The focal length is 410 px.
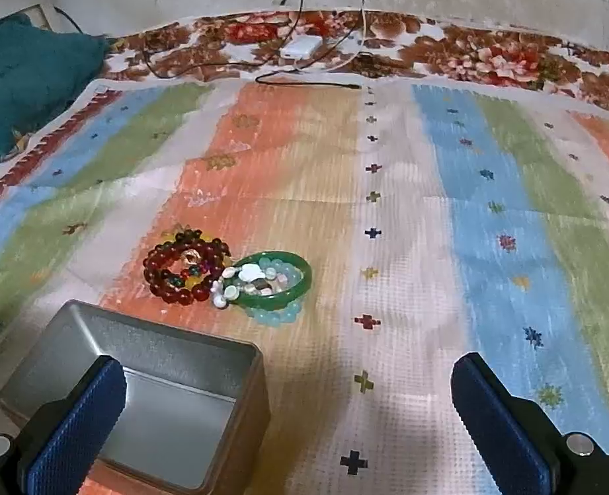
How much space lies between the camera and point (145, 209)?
43.8 cm

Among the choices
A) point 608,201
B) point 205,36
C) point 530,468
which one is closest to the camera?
point 530,468

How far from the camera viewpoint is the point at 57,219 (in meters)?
0.428

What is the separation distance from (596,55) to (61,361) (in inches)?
49.95

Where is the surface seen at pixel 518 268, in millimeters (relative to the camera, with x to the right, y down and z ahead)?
(200, 19, 344)

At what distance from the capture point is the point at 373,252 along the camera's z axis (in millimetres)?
370

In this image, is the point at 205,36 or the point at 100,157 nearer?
the point at 100,157

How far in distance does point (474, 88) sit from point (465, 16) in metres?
0.368

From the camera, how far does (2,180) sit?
529 millimetres

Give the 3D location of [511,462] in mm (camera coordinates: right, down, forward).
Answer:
(45, 46, 70)

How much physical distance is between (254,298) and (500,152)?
410 mm

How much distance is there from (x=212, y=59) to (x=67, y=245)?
2.141 feet

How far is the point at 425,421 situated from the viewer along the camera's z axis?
0.237m

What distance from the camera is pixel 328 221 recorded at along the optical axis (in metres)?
0.408

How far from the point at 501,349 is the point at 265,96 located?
0.566 meters

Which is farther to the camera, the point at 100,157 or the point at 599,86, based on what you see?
the point at 599,86

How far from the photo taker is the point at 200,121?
24.21 inches

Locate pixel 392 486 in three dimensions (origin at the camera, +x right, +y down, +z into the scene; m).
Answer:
(0.052, 0.138, 0.202)

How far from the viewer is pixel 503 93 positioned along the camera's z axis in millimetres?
710

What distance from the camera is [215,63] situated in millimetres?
854

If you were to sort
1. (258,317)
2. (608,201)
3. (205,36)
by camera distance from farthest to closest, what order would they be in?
1. (205,36)
2. (608,201)
3. (258,317)

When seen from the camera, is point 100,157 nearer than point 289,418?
No

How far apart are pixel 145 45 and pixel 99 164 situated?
0.618 meters
